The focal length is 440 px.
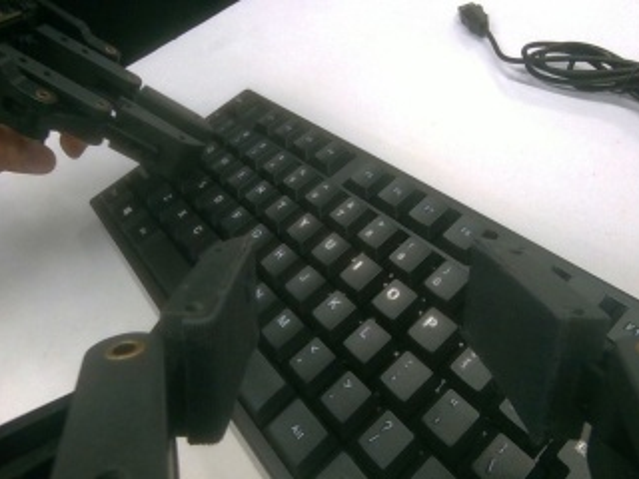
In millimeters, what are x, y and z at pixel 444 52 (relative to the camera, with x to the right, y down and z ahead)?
(87, -131, 302)

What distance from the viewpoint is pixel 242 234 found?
0.210 meters

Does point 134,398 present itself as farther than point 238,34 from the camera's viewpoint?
No

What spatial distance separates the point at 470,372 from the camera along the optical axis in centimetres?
14.1

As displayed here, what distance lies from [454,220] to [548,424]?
4.71 inches

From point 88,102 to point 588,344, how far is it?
0.646 ft

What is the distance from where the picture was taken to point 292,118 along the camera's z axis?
255mm

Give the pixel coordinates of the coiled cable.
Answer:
[638, 76]

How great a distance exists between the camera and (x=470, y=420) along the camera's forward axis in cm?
13.3

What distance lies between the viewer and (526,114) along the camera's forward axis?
0.797ft

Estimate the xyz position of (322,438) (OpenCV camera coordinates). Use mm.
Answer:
(1, 65, 142)

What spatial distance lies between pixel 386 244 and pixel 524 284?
0.105 meters

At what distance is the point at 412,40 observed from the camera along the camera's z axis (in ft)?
1.058

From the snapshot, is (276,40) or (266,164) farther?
(276,40)

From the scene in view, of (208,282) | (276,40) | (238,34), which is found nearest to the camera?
(208,282)

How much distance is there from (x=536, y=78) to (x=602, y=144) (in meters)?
0.068

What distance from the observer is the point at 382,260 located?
0.599ft

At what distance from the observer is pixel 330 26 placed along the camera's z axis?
0.368m
